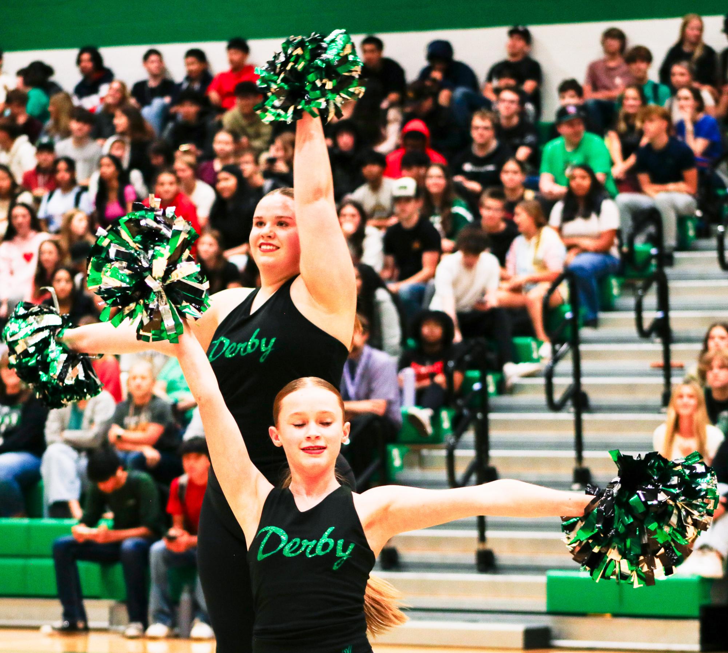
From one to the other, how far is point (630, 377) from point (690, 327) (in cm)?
70

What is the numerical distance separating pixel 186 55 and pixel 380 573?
38.0 feet

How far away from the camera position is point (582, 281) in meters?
16.8

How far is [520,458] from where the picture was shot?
50.5ft

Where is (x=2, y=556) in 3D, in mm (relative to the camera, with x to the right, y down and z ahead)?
(-2238, 1426, 16016)

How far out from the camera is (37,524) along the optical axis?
1576 centimetres

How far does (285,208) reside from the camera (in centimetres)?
606

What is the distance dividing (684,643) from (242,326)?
23.3 feet

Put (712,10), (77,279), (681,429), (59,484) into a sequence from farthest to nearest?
(712,10) > (77,279) > (59,484) > (681,429)

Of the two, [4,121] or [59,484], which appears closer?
[59,484]

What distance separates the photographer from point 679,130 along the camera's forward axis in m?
18.9

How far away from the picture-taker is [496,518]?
604 inches

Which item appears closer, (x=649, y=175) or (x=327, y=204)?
(x=327, y=204)

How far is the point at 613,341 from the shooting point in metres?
17.0

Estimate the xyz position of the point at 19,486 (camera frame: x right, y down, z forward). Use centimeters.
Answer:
(-217, 101, 1627)

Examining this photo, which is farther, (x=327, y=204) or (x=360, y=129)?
(x=360, y=129)

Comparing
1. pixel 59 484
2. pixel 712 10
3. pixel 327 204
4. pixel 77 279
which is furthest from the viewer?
pixel 712 10

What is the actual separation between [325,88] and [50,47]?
22.5m

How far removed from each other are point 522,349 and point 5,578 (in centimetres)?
363

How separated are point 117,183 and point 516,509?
16.0 m

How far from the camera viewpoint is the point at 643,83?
2037 centimetres

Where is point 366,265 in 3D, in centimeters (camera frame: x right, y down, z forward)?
(2, -38, 1602)

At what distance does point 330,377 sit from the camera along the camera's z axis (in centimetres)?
596
